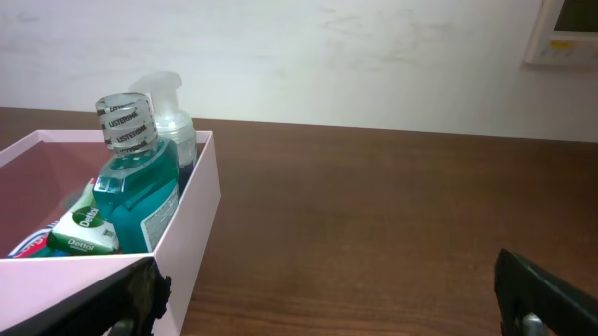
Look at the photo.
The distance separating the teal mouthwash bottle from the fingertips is 6.9 inches.
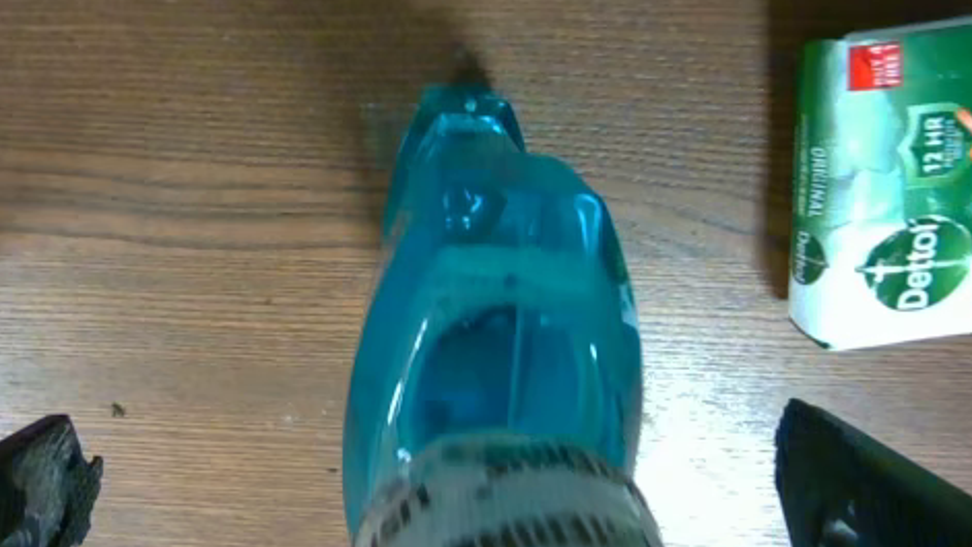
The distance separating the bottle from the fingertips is 1.1 inches.
